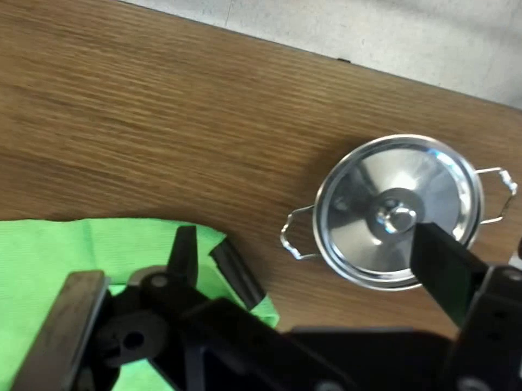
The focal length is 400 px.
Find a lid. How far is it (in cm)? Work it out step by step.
Pixel: (402, 183)
Edge pixels: (329, 263), (460, 155)
Apparent size = √((460 - 329)² + (263 - 155)²) = 170 px
Actual size ≈ 10.6 cm
Depth = focal length · actual size / apparent size = 400 · 10.6 / 170 = 24.9 cm
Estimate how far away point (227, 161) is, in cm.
27.2
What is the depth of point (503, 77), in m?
0.95
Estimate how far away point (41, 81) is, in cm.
25.5
